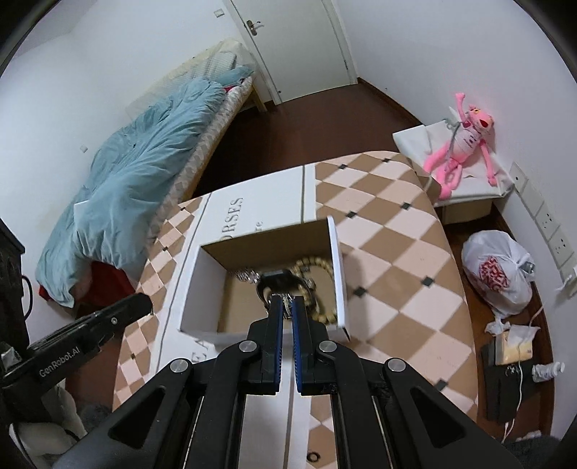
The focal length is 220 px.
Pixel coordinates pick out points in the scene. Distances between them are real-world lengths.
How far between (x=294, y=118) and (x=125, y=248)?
5.675 ft

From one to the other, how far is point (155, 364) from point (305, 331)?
0.336 meters

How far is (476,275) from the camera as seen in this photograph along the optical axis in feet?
1.511

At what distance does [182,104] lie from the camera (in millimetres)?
1091

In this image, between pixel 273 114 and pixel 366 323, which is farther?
pixel 273 114

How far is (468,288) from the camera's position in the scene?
21.12 inches

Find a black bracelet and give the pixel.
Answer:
[277,279]

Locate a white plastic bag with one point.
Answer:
(497, 271)

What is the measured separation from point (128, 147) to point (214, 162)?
0.810m

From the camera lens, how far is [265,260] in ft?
1.000

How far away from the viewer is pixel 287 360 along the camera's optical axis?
0.230 m

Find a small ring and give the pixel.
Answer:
[312,456]

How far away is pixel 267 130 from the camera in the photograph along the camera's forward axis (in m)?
1.707

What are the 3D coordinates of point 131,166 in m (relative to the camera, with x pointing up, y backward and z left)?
(0.244, -0.529, 0.478)

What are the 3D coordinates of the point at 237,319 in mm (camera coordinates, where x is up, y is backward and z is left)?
(-98, -282, 66)

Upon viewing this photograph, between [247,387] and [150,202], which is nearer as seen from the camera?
[247,387]

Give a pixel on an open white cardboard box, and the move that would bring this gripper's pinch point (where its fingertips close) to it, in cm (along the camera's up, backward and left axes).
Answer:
(192, 289), offset (-1.7, -12.5, 11.8)

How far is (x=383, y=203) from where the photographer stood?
306 millimetres

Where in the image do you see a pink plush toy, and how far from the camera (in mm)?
(461, 144), 526 mm

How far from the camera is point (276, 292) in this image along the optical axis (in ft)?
0.917

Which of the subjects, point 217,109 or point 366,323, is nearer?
point 366,323

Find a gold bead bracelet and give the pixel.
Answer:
[319,269]

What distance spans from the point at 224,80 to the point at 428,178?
5.657 feet
